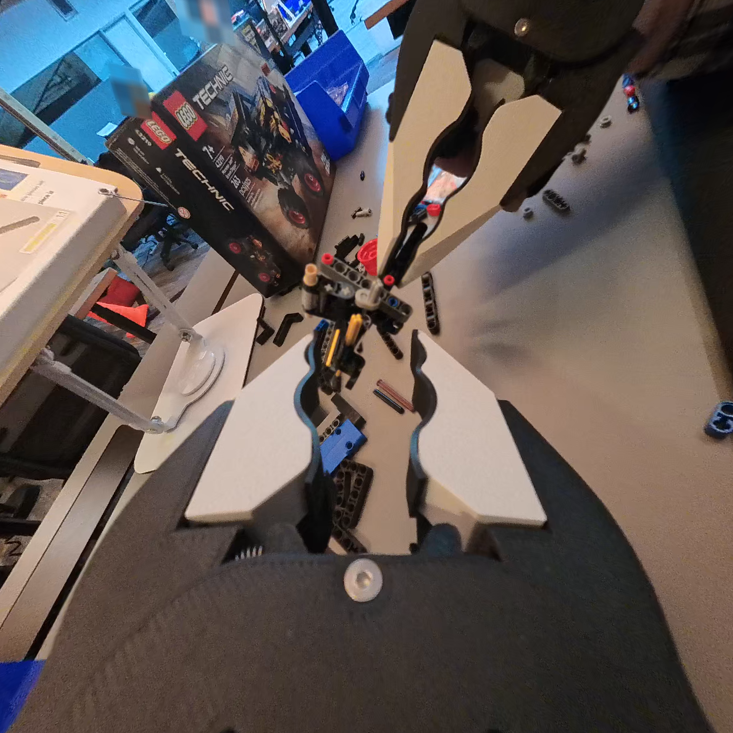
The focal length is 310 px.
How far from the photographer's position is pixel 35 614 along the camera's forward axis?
1.061ft

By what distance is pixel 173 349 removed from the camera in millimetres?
481

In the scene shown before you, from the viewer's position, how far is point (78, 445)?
108.8cm

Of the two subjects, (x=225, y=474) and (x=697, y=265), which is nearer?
(x=225, y=474)

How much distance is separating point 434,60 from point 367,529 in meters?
0.245

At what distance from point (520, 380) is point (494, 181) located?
111mm

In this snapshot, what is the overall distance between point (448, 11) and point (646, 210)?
172 mm

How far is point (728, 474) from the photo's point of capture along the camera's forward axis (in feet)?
0.418

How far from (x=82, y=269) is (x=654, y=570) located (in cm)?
42.4

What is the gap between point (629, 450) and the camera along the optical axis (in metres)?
0.147

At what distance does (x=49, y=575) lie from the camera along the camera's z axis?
34.7 centimetres

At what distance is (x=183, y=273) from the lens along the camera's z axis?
308.9 cm

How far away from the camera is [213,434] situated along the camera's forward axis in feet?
0.265

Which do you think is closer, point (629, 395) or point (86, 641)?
point (86, 641)

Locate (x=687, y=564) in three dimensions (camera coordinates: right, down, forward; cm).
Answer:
(12.7, 7.8, 12.1)

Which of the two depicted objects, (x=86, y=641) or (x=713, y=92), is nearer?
(x=86, y=641)

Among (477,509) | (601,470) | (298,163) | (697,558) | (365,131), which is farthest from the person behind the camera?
(365,131)

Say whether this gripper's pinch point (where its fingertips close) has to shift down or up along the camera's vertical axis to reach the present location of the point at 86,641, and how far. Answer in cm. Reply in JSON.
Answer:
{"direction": "down", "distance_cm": 5.7}

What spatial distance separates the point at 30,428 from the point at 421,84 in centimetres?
145.6

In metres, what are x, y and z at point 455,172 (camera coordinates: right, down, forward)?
(0.055, -0.119, 0.189)

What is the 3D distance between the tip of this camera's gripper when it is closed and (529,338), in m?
0.116

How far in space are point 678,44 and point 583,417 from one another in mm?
213

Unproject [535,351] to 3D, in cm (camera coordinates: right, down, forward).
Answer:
(10.6, -0.9, 19.4)

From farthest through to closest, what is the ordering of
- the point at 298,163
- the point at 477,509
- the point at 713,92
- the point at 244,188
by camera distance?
1. the point at 298,163
2. the point at 244,188
3. the point at 713,92
4. the point at 477,509

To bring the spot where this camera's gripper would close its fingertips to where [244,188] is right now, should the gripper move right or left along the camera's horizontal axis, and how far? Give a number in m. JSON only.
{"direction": "left", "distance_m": 0.119}

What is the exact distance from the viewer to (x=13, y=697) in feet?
0.677

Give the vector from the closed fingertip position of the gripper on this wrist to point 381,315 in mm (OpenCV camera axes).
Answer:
(8, -12, 15)
